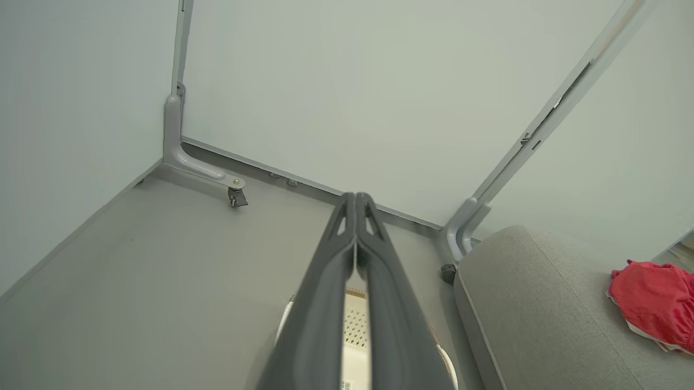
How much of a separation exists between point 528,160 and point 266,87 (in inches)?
32.47

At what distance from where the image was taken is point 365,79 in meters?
0.695

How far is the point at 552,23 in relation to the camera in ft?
2.047

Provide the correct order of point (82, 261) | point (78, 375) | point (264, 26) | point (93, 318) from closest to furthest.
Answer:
point (78, 375)
point (93, 318)
point (82, 261)
point (264, 26)

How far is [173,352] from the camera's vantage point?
1.445 ft

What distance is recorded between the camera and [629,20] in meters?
0.611

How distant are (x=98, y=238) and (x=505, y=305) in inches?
34.95

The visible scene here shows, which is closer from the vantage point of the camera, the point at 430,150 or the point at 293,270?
the point at 293,270

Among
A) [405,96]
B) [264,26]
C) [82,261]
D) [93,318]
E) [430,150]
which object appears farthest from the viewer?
[430,150]

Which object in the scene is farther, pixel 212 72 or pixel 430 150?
pixel 430 150

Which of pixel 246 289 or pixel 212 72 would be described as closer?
pixel 246 289

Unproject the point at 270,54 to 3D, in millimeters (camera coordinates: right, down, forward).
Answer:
(-191, -331, 658)

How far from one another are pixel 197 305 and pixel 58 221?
0.887 feet

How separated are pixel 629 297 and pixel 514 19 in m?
0.634

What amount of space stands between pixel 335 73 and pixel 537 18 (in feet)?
1.676

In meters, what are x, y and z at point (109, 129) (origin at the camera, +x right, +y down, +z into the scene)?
(-0.409, -0.099, 0.440)

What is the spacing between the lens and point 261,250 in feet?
2.222

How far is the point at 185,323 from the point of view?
0.482 metres

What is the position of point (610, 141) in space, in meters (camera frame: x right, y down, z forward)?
(0.827, -0.143, 0.793)

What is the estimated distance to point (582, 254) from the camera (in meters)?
0.581

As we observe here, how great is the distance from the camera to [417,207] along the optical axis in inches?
36.64

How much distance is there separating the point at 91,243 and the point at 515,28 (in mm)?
1077

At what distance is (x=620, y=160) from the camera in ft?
2.723
